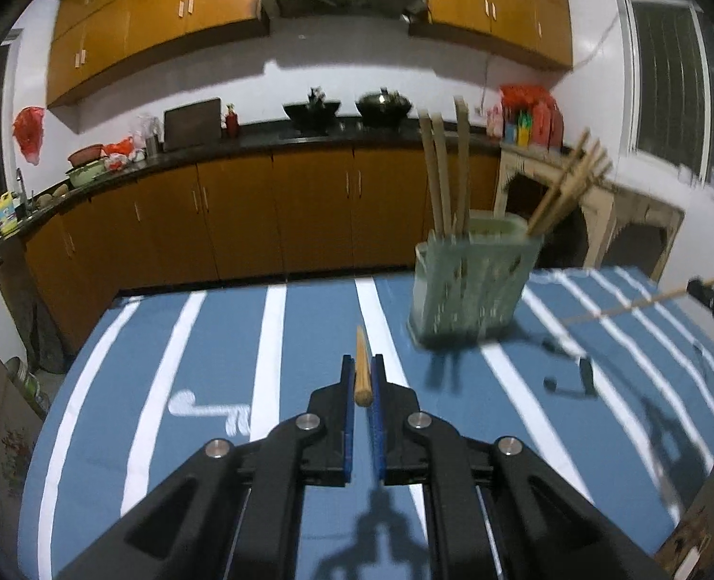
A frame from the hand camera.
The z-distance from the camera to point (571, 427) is 0.220 meters.
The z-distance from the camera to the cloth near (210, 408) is 0.252 meters.
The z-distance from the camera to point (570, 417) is 0.231 meters.
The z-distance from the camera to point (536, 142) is 1.503 meters.
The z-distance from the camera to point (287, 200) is 1.342 meters.
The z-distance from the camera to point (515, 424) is 0.237 meters.
